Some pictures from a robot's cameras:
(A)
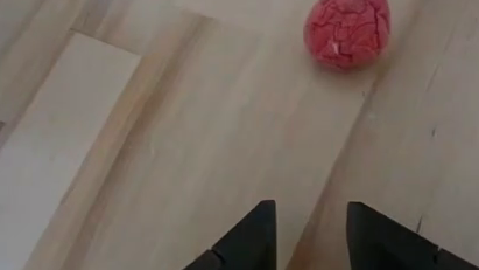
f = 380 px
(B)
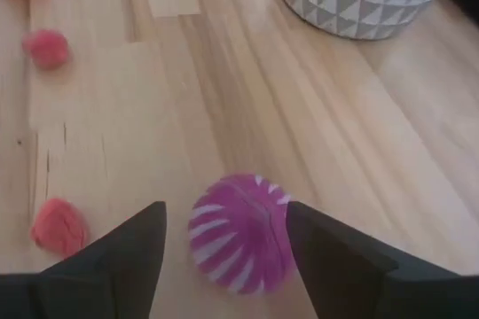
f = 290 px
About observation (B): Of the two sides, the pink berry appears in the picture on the left.
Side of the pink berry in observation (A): right.
